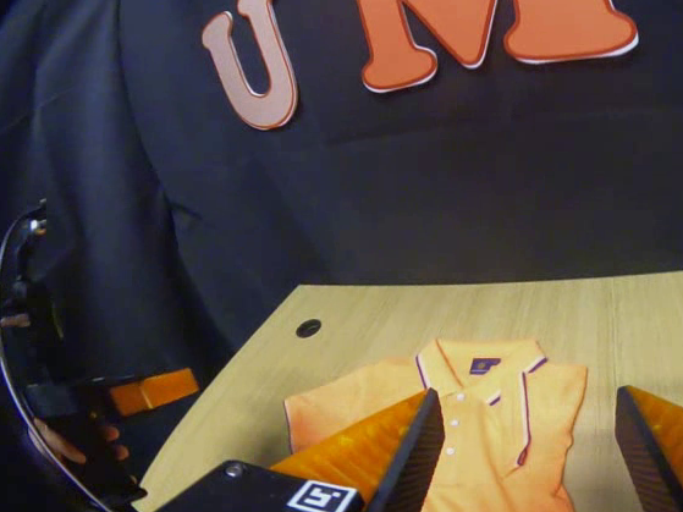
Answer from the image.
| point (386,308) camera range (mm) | 677 |
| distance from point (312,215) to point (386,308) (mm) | 239 |
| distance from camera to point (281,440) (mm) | 480 |
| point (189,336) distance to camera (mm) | 963 |
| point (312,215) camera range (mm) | 749 |
